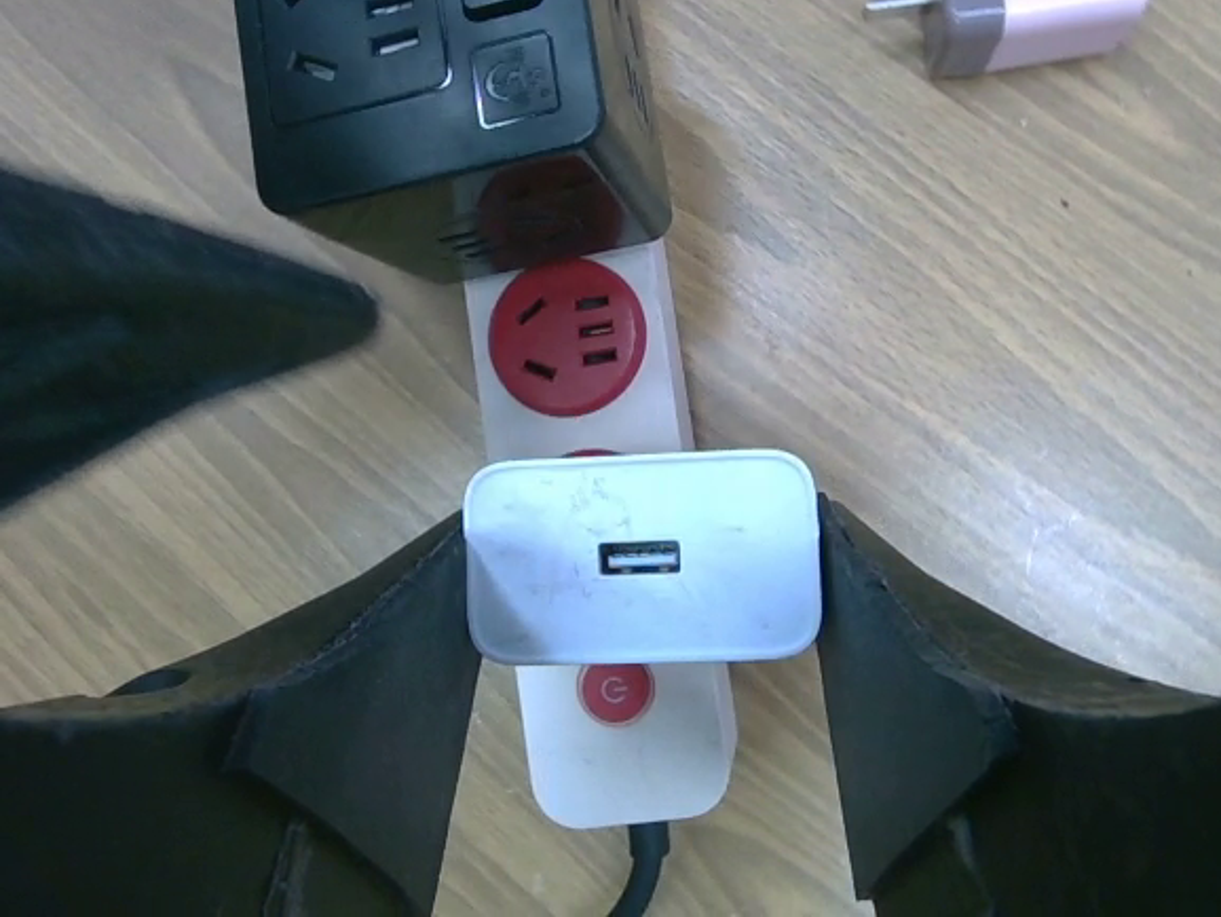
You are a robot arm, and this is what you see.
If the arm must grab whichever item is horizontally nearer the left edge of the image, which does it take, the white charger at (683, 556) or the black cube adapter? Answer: The black cube adapter
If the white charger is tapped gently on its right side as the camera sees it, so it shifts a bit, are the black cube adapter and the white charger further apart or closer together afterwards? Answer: Closer together
